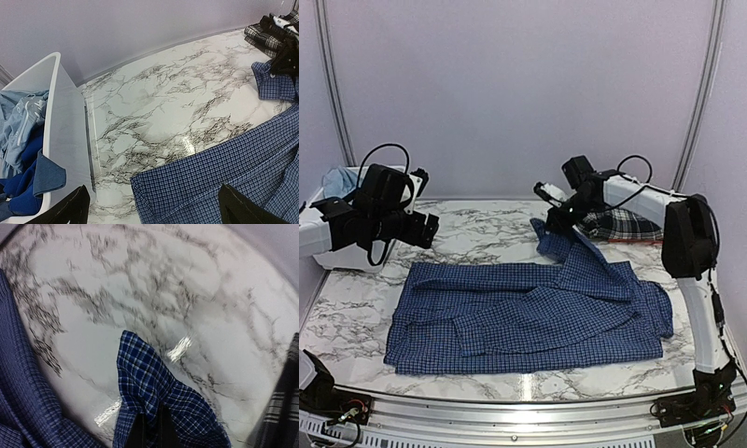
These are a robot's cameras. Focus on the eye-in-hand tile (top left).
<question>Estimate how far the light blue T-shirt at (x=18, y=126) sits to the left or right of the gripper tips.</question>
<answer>Left 28.0 cm</answer>
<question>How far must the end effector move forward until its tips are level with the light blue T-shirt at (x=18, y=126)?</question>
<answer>15.2 cm</answer>
